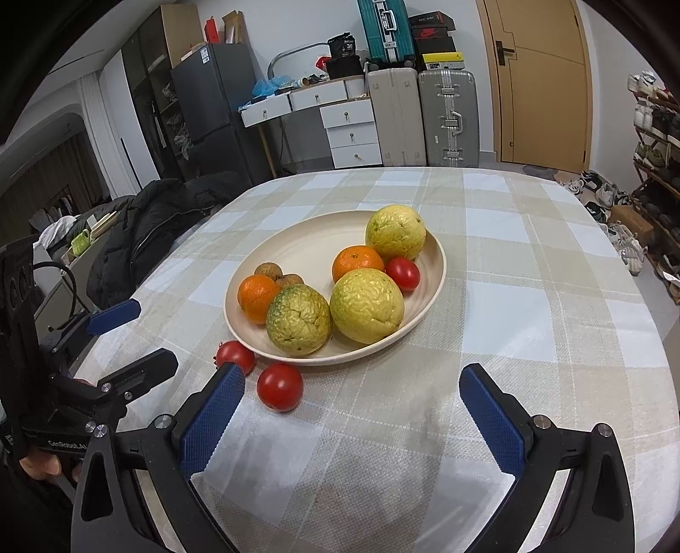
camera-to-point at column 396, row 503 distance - 111 mm
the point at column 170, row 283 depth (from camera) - 346 mm
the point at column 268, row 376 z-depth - 158 mm
